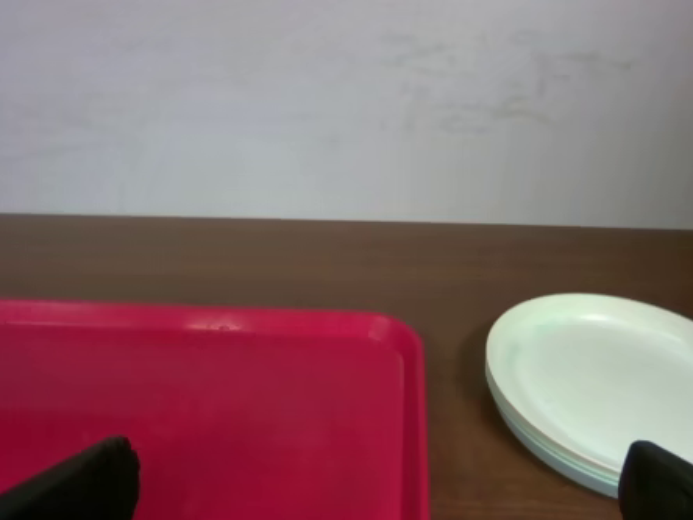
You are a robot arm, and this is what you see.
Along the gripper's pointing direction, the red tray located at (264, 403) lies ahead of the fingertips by 8 inches.
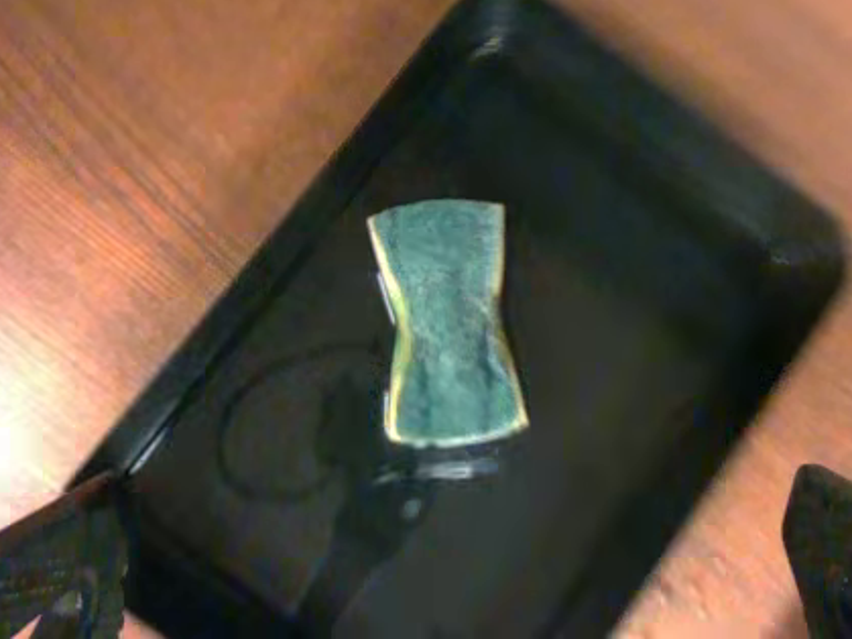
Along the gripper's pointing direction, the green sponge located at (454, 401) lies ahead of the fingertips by 5 inches.
